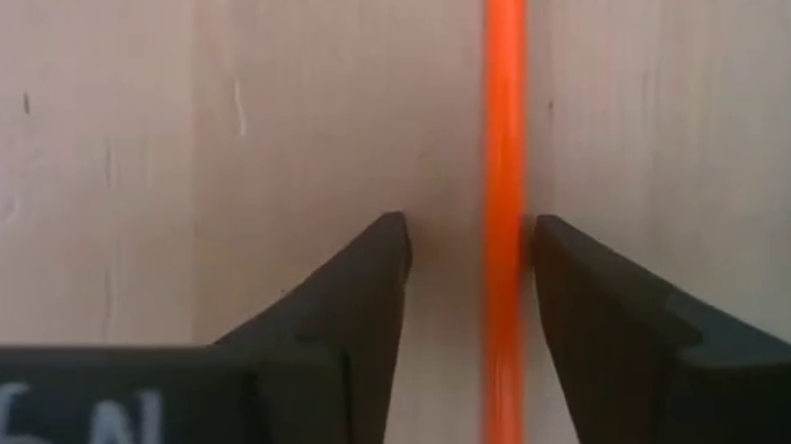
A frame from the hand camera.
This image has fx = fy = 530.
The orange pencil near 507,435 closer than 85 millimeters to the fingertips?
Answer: Yes.
